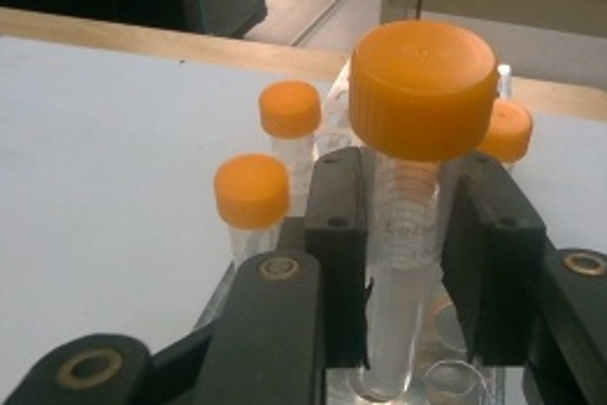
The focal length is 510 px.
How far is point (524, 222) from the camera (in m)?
0.08
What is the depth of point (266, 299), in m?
0.07
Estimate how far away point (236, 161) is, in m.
0.14
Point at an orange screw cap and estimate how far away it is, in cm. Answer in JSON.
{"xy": [289, 96], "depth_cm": 17.3}
